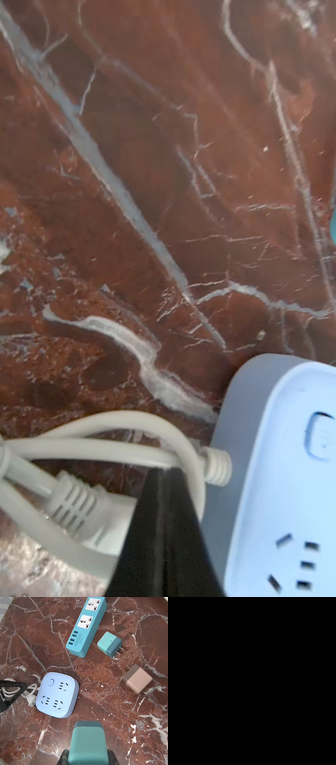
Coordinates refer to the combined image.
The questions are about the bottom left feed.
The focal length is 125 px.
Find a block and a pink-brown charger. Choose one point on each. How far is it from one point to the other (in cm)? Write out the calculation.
Block: pixel (57, 694), depth ≈ 30.3 cm
Pink-brown charger: pixel (136, 680), depth ≈ 25.6 cm
Offset across the image ≈ 17.5 cm
Depth offset = 30.3 - 25.6 = 4.7 cm
Straight-line distance = √(offset across the image² + depth offset²) = √(17.5² + 4.7²) = 18.1 cm
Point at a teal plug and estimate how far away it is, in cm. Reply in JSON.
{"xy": [88, 753], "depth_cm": 7.9}
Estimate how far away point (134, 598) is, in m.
0.330
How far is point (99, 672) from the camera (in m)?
0.314
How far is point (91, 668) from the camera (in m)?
0.323
